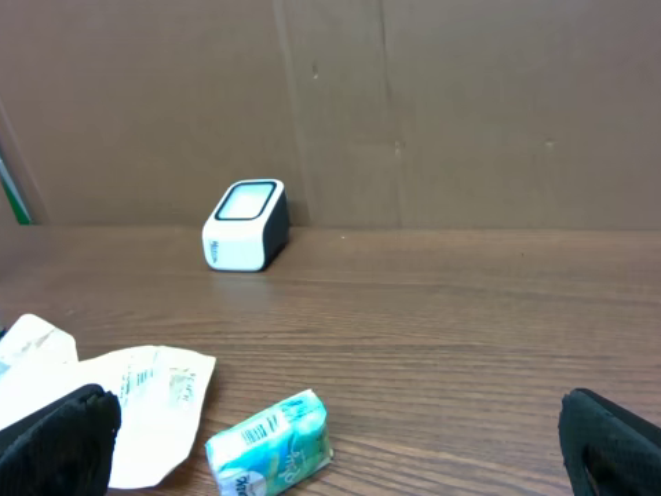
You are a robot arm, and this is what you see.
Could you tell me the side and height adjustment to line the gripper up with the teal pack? 4.5 cm left and 15.2 cm down, then it's aligned.
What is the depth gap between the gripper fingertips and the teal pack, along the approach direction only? Approx. 12.2 cm.
